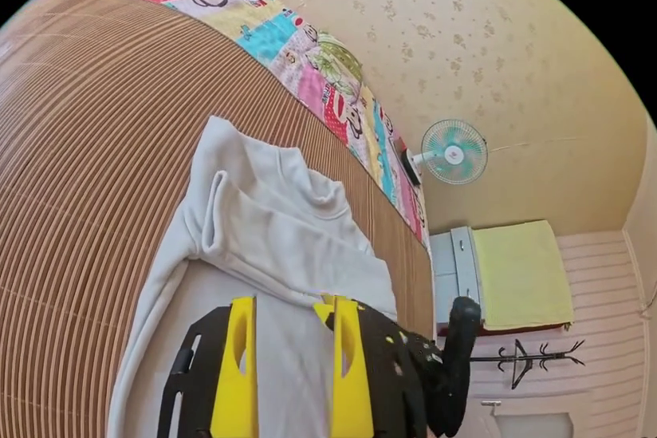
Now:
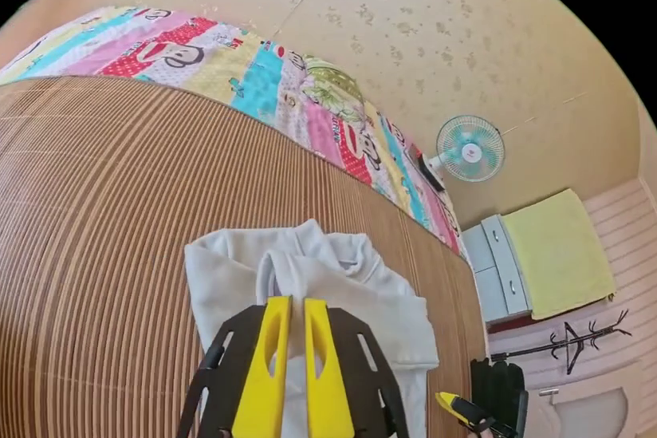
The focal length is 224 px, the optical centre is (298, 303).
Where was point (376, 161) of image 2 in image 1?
[358, 131]
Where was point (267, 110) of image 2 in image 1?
[266, 55]
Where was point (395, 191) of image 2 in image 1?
[369, 160]
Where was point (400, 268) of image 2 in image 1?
[360, 223]
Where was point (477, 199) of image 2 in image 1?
[450, 205]
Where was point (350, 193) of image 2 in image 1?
[323, 141]
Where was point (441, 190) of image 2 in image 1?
[417, 184]
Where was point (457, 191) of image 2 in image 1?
[431, 190]
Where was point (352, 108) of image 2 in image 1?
[348, 82]
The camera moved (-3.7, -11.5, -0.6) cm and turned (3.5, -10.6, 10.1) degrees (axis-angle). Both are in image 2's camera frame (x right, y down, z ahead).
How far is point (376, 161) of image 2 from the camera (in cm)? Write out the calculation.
Match in image 1: (358, 131)
Lens distortion: too large to triangulate
Depth by eye ~ 59.4 cm
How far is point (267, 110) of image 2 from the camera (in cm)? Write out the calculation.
Match in image 1: (266, 55)
Lens distortion: too large to triangulate
Depth by eye ~ 37.6 cm
